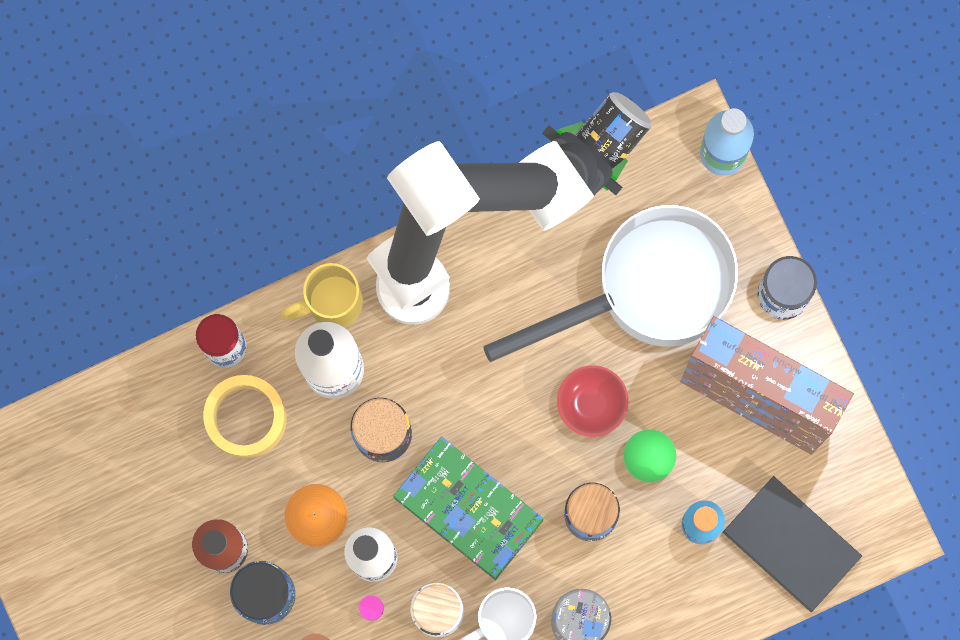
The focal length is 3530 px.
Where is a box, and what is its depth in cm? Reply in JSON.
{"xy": [468, 508], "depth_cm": 439.5}
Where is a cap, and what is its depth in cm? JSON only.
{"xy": [371, 608], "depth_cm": 442.0}
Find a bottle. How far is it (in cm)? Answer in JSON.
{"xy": [220, 546], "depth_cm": 431.6}
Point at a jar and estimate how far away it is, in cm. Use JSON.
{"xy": [581, 616], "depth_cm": 428.8}
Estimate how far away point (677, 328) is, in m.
4.477
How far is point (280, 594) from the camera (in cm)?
434.3
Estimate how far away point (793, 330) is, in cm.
447.9
